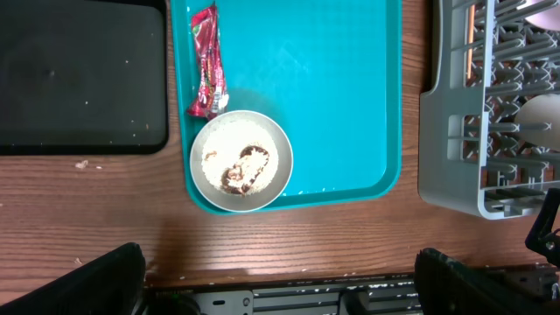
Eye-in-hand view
> Relative to the photo, should the white bowl at (232, 202) be pushed down or up so it arrives at the red snack wrapper?
Up
> As seen in the frame, on which horizontal side of the fingertips is the white bowl at (232, 202)?
Left
> Toward which side of the picture must the red snack wrapper be pushed to come into line with the gripper?
Right
> Is 50 cm forward too short, in the sense that the gripper's fingertips would stop short of the white bowl at (232, 202)? Return a boolean.
False
